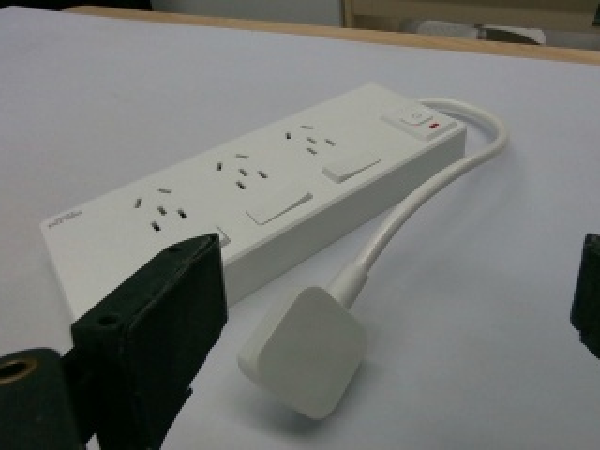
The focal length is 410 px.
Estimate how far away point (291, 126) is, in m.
0.24
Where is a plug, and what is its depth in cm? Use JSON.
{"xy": [302, 351], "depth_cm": 13.1}
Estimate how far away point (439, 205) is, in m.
0.22
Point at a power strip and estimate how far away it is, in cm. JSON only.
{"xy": [291, 184], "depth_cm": 20.0}
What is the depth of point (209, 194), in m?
0.20
